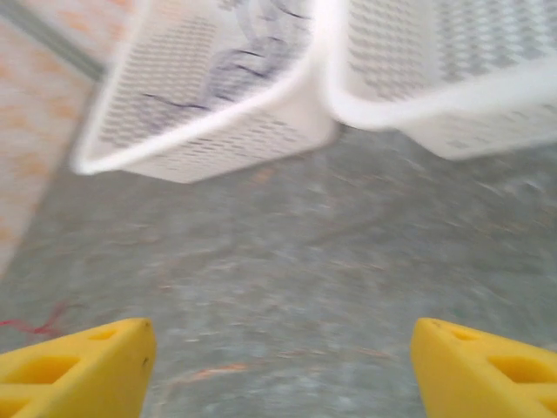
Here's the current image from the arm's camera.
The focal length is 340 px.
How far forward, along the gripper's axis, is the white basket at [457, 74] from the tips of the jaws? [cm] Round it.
20
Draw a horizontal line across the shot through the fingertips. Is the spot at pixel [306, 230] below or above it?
above
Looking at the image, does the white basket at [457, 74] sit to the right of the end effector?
yes
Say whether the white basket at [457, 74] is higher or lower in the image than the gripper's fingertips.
higher
